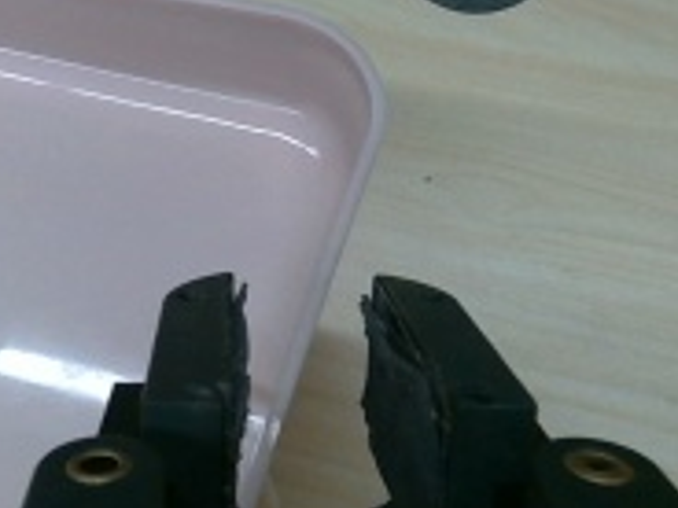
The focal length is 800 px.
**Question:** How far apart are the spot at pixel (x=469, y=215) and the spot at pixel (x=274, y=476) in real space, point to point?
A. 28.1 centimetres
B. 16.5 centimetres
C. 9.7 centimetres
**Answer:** C. 9.7 centimetres

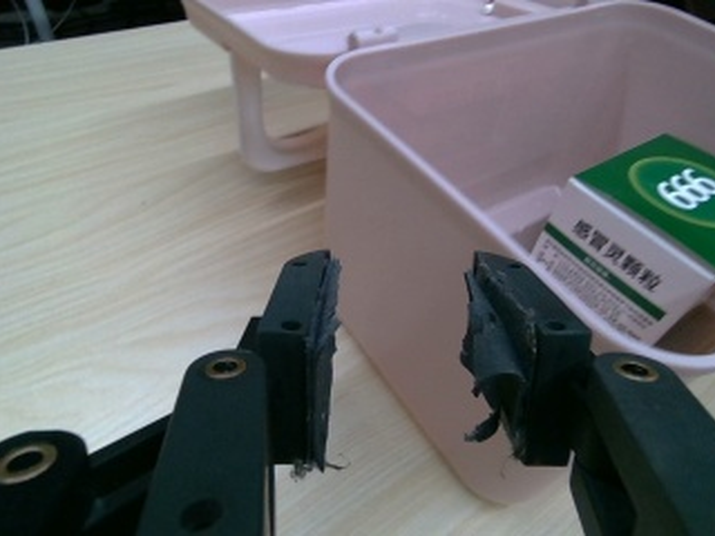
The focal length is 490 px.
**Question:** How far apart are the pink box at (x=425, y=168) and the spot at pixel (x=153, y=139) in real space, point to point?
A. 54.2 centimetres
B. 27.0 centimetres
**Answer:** B. 27.0 centimetres

